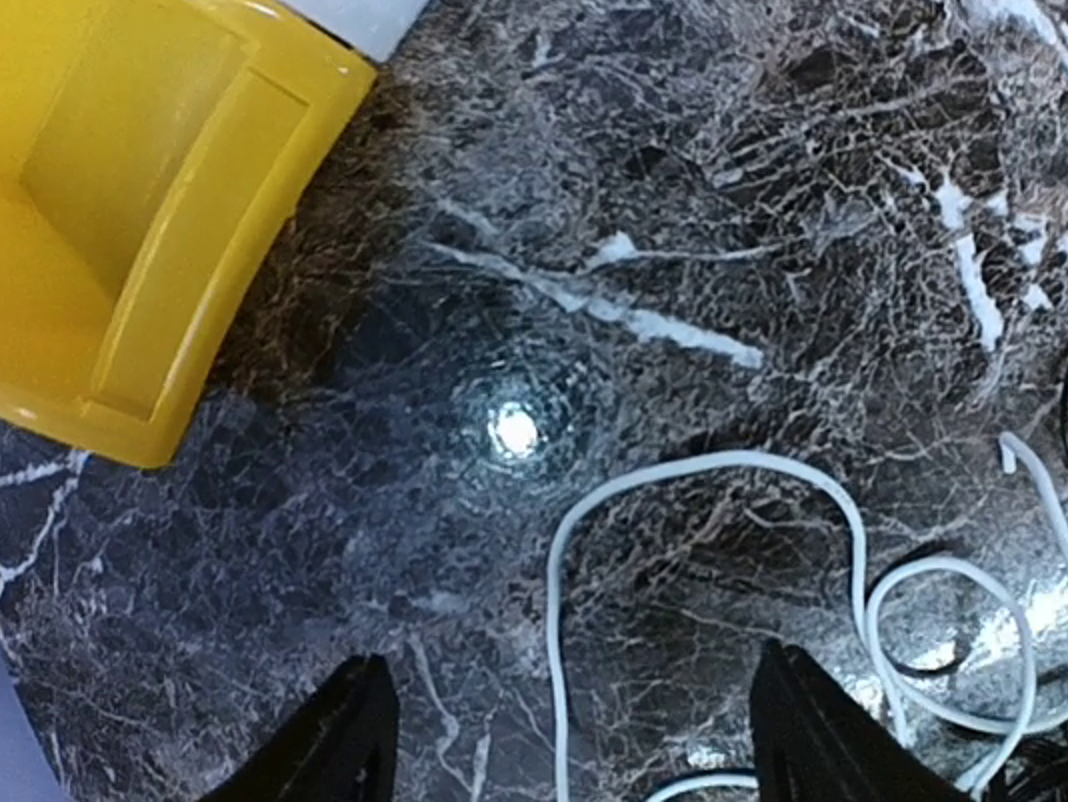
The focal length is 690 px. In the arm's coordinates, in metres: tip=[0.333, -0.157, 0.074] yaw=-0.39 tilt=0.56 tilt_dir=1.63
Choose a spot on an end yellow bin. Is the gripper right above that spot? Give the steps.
End yellow bin: pixel (139, 113)
Spot straight below the gripper: (643, 574)
Offset right in the image: about -0.169 m
Offset up in the image: about 0.140 m
Image right, in the arm's axes = (cos(yaw), sin(yaw)) = (cos(-0.39), sin(-0.39)) = (0.925, -0.380)
Image up, in the arm's axes = (-sin(yaw), cos(yaw)) = (0.380, 0.925)
Move = offset right * image right + offset up * image up = -0.169 * (0.925, -0.380) + 0.140 * (0.380, 0.925) = (-0.103, 0.194) m
Goal = tip + move = (0.333, -0.157) + (-0.103, 0.194) = (0.230, 0.037) m
Length of the move = sqrt((-0.103)^2 + 0.194^2) = 0.220 m
Lined up (within 0.02 m)? 0.220 >= 0.02, so no
